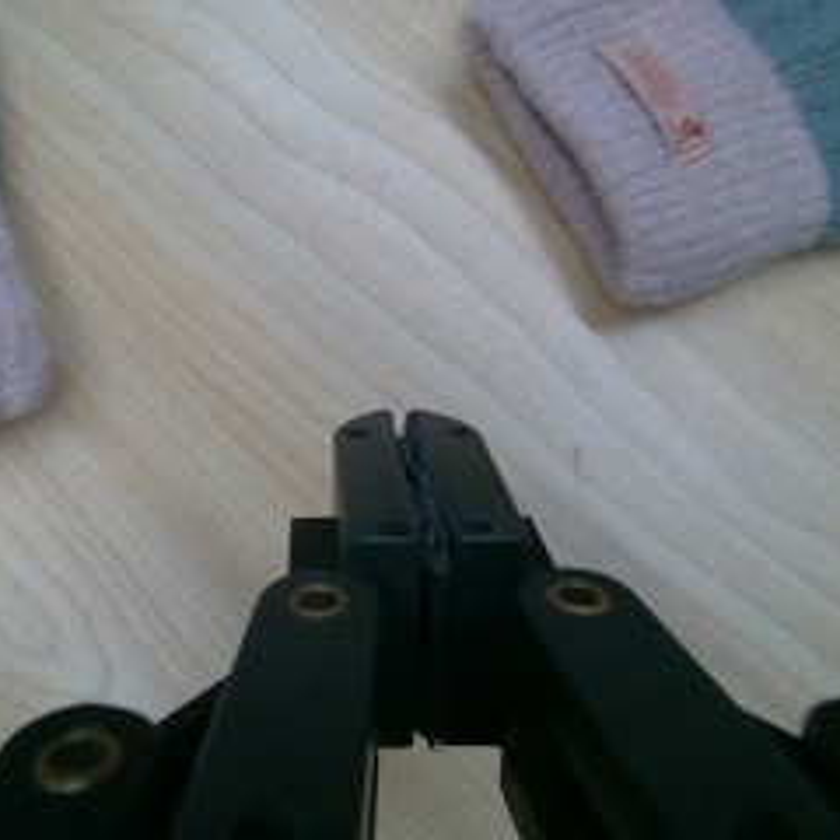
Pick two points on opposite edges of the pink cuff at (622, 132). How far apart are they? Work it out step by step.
True span ≈ 5.3 cm
Endpoints: (539, 178), (763, 56)
Span in pixels = √((763 - 539)² + (178 - 56)²) = 255 px
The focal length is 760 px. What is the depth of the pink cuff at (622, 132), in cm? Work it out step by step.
Depth = focal length · true span / span in pixels = 760 · 5.3 / 255 = 15.8 cm
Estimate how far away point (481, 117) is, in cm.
17.8
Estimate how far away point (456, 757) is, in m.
0.151
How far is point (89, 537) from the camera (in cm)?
15.6
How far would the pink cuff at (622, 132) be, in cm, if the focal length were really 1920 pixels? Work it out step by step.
Depth = focal length · true span / span in pixels = 1920 · 5.3 / 255 = 39.9 cm
